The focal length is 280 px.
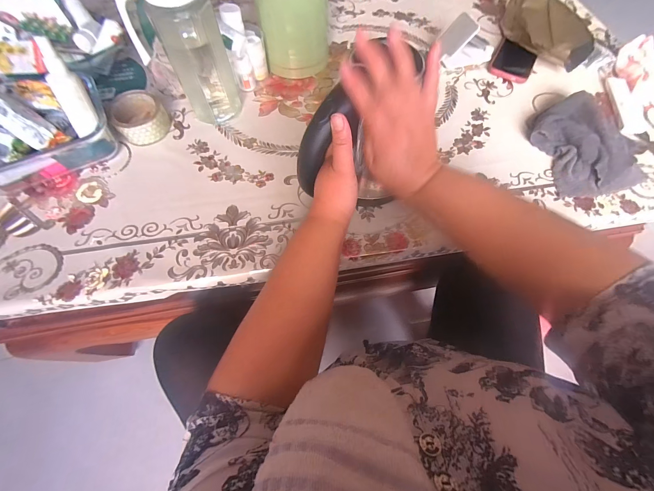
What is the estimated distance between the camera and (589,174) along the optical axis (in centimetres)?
45.7

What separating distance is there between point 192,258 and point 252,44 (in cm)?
39.6

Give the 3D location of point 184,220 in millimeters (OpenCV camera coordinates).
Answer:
(-219, -38, 423)

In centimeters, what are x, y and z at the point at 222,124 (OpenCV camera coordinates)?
(-19.1, -22.1, 50.4)

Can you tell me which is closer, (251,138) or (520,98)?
(251,138)

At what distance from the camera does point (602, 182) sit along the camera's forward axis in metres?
0.458

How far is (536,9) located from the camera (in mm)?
574

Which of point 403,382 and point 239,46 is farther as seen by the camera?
point 239,46

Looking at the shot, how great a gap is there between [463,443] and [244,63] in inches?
24.17

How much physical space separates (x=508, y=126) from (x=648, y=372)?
465 mm

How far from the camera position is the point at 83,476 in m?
0.931

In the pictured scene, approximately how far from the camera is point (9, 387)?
0.849 m

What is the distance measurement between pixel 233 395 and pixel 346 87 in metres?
0.305

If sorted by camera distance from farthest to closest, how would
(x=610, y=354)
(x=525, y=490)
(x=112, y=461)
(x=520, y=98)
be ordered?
1. (x=112, y=461)
2. (x=520, y=98)
3. (x=610, y=354)
4. (x=525, y=490)

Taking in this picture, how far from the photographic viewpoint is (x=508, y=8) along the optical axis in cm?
62.4

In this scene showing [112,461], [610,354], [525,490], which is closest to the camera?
[525,490]

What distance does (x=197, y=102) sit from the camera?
1.528 ft

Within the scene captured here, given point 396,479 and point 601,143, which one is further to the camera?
point 601,143

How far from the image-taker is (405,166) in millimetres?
302

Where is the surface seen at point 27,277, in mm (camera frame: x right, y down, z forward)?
(-405, 44, 374)

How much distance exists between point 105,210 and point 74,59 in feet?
0.940

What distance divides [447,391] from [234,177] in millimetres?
415

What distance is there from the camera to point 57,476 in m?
0.881
